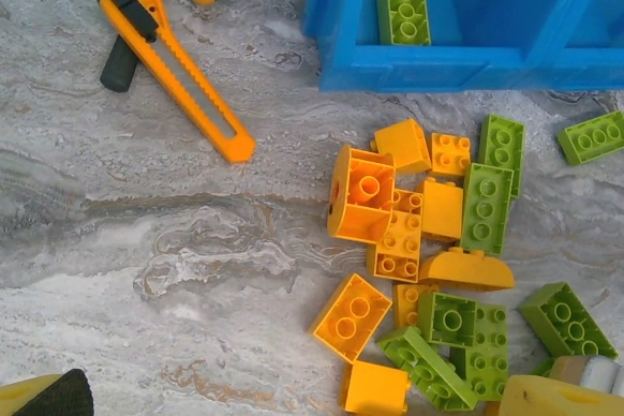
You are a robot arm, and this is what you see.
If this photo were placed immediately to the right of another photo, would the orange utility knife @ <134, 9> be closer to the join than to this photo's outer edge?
Yes.
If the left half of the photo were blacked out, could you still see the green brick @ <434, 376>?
Yes.
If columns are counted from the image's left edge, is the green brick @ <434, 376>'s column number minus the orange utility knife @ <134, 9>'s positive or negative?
Positive.
